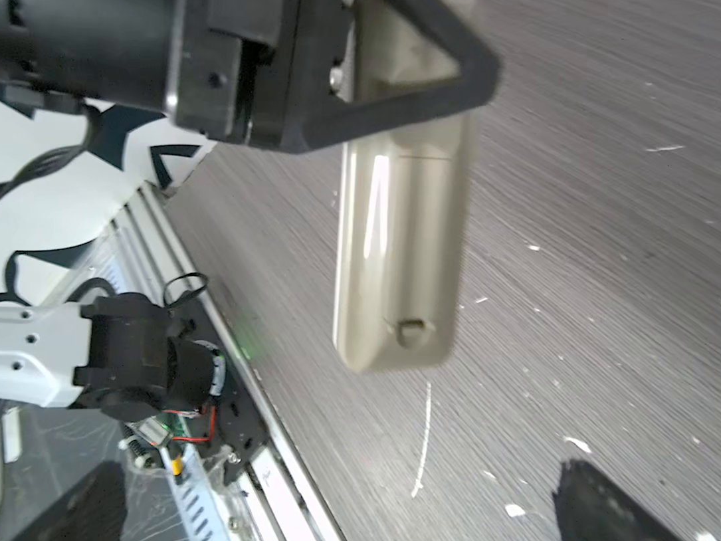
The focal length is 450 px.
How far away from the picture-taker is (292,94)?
0.371ft

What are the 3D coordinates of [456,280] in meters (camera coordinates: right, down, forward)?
(0.035, 0.003, 0.171)

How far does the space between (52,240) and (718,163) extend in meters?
0.756

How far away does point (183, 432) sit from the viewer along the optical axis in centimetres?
44.6

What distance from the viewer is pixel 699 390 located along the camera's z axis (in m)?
0.295

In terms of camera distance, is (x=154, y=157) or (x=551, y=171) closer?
(x=551, y=171)

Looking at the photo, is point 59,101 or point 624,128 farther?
point 624,128

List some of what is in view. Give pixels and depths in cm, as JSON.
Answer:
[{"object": "remote control", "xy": [397, 252], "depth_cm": 15.8}]

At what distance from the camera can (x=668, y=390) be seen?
11.91 inches

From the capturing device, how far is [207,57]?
9.3 centimetres

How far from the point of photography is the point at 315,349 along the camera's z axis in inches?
16.99

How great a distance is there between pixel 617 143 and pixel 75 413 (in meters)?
0.641

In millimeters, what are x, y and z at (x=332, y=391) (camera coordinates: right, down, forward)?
(-27, 100, 411)

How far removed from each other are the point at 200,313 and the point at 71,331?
17.0cm

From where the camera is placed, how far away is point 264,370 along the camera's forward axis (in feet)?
1.479

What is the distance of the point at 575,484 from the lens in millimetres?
93

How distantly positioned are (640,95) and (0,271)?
776 millimetres

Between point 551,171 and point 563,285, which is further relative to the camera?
point 551,171
